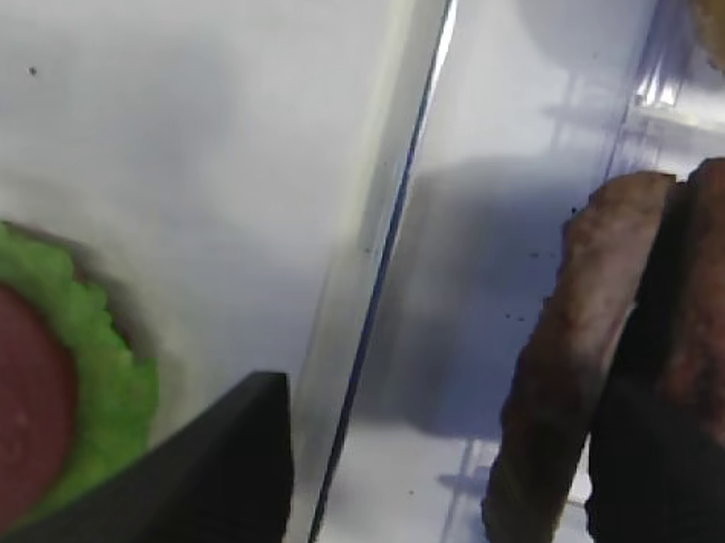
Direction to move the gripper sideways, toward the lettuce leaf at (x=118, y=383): left.
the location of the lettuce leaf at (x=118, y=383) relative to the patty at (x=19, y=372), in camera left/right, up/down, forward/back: 0.026 m to the right, 0.004 m down and 0.004 m forward
